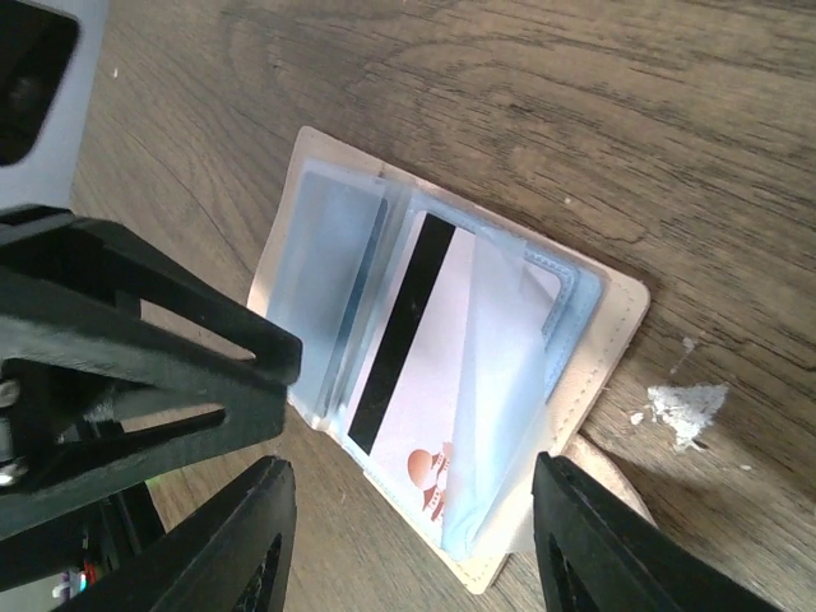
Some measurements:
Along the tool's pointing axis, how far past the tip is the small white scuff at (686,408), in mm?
~23mm
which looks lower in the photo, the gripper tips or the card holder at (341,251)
The gripper tips
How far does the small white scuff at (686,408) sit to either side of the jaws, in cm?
Right: 6.4cm
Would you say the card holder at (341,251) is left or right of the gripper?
Left
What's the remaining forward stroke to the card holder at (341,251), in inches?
~4.1in
